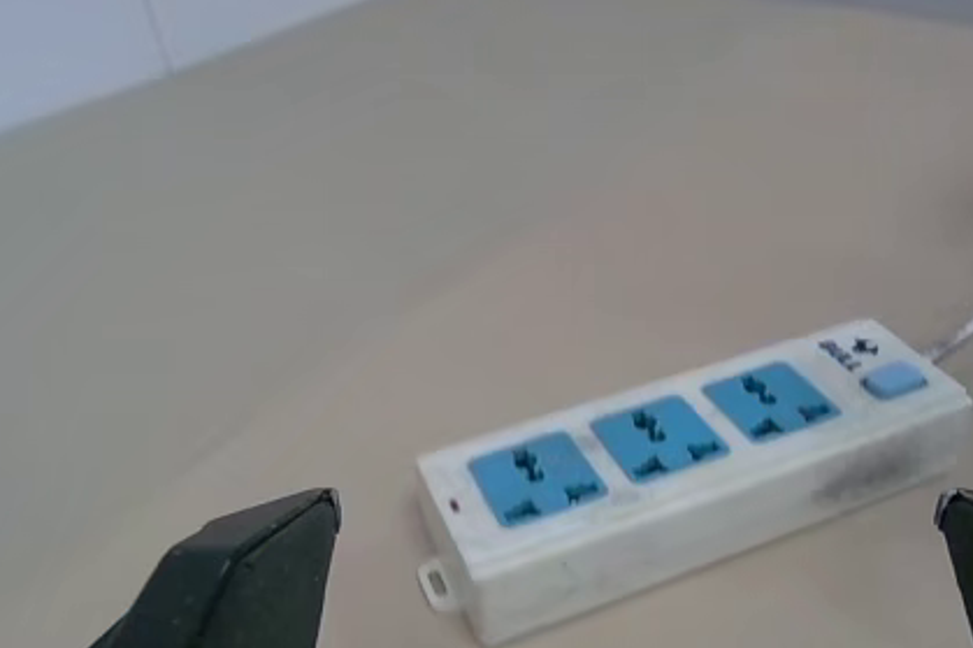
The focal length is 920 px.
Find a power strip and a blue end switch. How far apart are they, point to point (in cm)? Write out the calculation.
Power strip: at (581, 507), depth ≈ 26.0 cm
Blue end switch: at (535, 479), depth ≈ 27.3 cm
Gap across the image ≈ 1.5 cm
Depth gap = 27.3 − 26.0 = 1.3 cm
Total distance = √(gap across the image² + depth gap²) = √(1.5² + 1.3²) = 2.0 cm
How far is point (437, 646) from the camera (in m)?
0.264
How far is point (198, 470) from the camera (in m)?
0.335
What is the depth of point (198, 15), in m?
0.692
